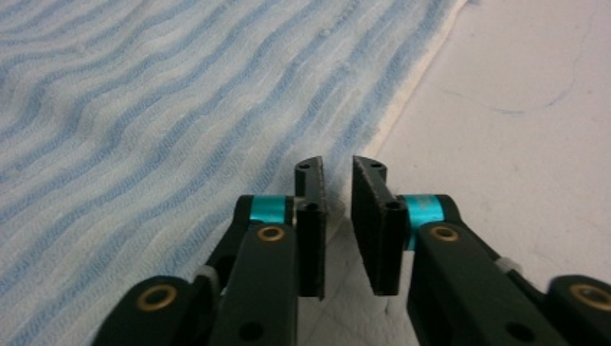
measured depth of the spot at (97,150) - 12.3 centimetres
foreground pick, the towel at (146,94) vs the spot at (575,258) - The spot at (575,258)
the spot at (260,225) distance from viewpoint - 7.1 centimetres
